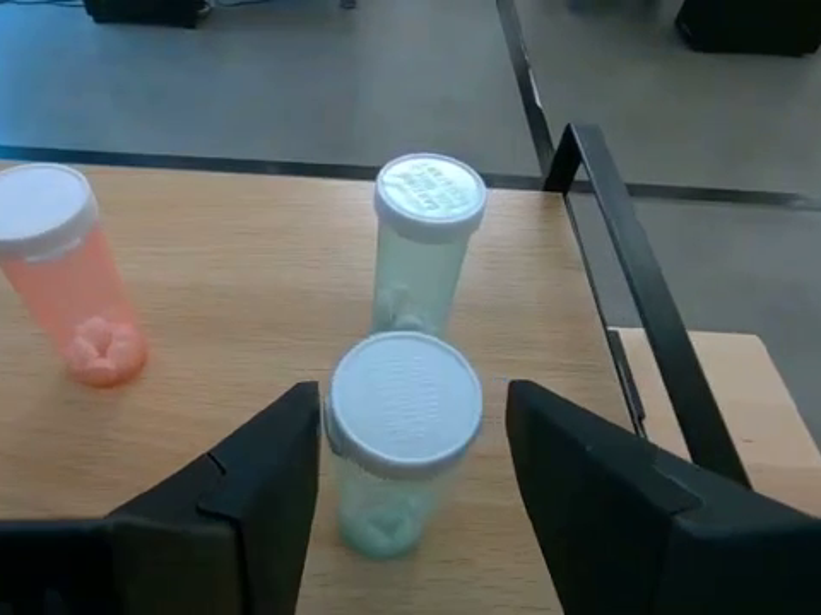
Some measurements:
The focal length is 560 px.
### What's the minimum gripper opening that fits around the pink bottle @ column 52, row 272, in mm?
24

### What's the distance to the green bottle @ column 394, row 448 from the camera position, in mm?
88

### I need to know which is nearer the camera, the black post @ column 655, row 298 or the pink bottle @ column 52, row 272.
pink bottle

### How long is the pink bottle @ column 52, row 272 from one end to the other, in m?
0.064

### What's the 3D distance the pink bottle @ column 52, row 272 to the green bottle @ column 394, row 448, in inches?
3.4

